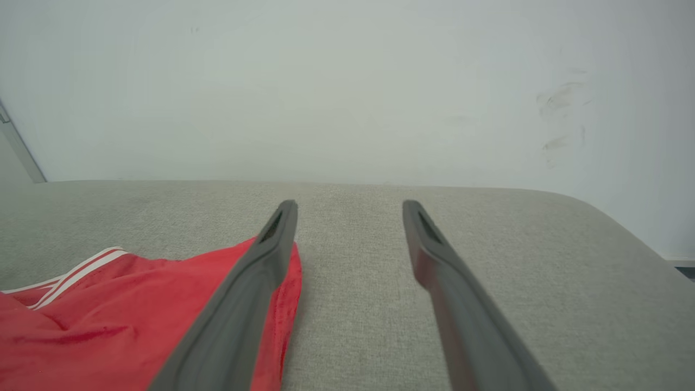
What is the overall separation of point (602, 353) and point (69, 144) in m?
1.138

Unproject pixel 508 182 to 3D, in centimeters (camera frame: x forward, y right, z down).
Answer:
(61.5, 38.3, -2.4)

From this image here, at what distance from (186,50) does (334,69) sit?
32.6cm

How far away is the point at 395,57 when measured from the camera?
52.2 cm

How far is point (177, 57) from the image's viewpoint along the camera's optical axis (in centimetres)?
56.6

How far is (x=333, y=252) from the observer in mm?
282

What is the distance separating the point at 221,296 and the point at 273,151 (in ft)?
2.003

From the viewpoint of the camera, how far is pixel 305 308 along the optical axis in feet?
0.730

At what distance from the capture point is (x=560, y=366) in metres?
0.183

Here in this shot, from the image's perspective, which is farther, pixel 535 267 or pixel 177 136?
pixel 177 136

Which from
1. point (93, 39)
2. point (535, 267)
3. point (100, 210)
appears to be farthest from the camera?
point (93, 39)

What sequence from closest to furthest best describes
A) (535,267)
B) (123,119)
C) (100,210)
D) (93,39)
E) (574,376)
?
(574,376) < (535,267) < (100,210) < (93,39) < (123,119)

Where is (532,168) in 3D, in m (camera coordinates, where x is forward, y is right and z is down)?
(0.594, 0.428, -0.057)

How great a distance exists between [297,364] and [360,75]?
51.6cm

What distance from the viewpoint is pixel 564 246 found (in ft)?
0.967

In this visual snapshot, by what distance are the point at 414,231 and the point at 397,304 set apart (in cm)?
16.1

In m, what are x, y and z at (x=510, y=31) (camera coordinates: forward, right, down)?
(0.479, 0.307, -0.301)

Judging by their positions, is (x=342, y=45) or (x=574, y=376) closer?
(x=574, y=376)

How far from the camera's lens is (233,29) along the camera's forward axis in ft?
1.733

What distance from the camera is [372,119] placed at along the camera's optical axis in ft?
1.914

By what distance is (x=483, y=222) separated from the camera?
33.5 centimetres

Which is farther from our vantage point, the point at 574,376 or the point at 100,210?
the point at 100,210

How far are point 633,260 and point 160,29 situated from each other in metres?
0.873
